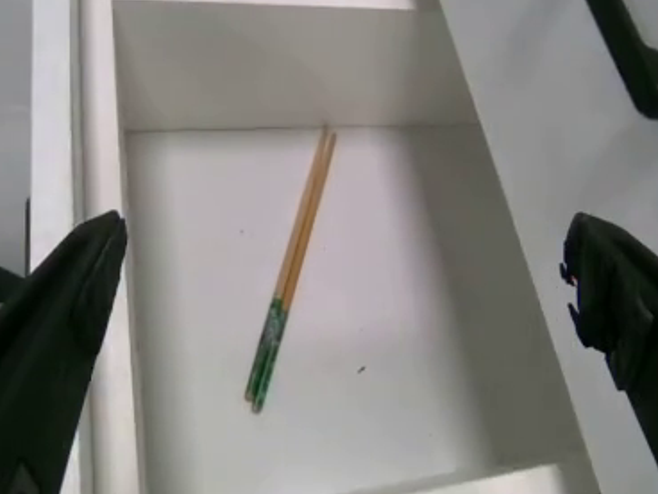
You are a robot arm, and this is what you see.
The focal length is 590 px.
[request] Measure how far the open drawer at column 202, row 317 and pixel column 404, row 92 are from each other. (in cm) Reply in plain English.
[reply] About 23.9 centimetres.
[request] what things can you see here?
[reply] a pair of chopsticks in a white drawer, a small dark speck, a black handle at the top right and black gripper fingers at the sides.
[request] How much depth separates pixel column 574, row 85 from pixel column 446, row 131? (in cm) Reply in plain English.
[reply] Close to 27.3 centimetres.
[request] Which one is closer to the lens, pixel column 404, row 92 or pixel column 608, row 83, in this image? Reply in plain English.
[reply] Pixel column 608, row 83 is nearer.
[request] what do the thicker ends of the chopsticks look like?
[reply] green with a printed pattern
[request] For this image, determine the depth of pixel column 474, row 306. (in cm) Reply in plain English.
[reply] I'd say 45.8 centimetres.
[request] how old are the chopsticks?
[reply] i can't tell their age from the photo.
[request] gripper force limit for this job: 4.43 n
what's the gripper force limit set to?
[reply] 4.43 n
